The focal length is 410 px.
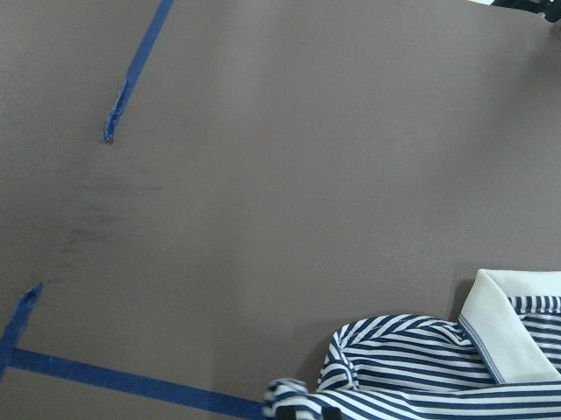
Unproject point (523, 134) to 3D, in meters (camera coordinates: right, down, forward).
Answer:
(0.208, -0.067, 0.348)

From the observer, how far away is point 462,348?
0.855ft

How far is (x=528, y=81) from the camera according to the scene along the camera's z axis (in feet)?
1.23

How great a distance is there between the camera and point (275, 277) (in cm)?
26.6

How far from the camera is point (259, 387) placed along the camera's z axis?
23.8 centimetres

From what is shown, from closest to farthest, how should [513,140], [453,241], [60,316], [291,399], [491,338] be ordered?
[291,399] < [60,316] < [491,338] < [453,241] < [513,140]

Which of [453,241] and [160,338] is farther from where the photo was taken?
[453,241]

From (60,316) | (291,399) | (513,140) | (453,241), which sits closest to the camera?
(291,399)

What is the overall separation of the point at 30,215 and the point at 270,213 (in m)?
0.15

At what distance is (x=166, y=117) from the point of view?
302 millimetres

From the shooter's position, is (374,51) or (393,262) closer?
(393,262)

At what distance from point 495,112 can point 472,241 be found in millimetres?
129

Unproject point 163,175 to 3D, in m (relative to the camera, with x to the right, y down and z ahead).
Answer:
(-0.081, -0.026, 0.283)

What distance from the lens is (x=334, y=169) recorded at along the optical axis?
30.5 cm

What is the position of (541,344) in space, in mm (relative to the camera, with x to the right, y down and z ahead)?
(174, 89, 272)

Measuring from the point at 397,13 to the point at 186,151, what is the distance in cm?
24.7

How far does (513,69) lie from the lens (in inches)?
14.85

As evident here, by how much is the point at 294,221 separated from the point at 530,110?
0.804ft

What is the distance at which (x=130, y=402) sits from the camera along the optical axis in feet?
0.74

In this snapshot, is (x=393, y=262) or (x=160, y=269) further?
(x=393, y=262)

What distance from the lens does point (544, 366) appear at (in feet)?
0.85

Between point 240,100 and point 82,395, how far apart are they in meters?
0.23

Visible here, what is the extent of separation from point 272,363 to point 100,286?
11.4 cm
